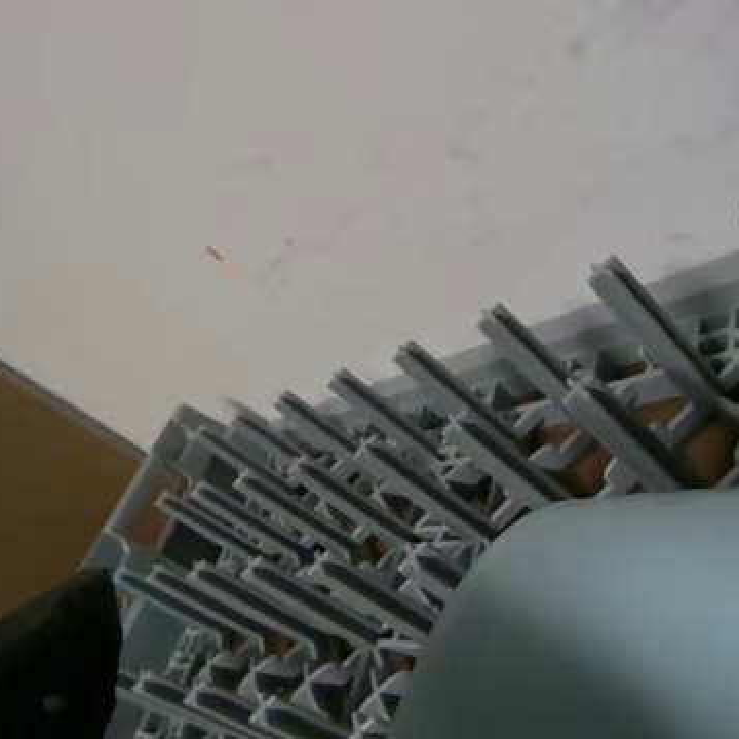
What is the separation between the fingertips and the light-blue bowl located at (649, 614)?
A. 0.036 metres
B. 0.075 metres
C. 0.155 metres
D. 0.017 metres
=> A
